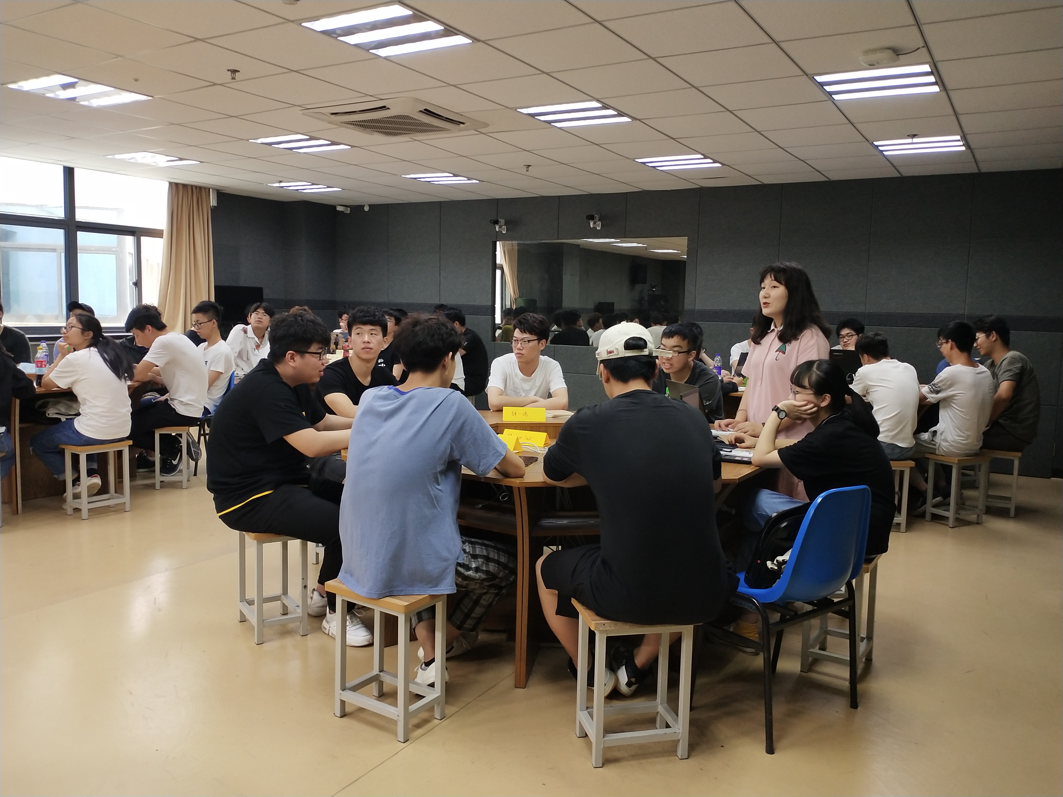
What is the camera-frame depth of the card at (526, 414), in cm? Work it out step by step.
Edges: (502, 414), (545, 414)
Real size across the view ≈ 21.5 cm
Size in the image = 545 − 502 = 43 px
Focal length ≈ 950 px
Distance from the camera = focal length × real size / size in the image = 950 × 21.5 / 43 = 475.0 cm
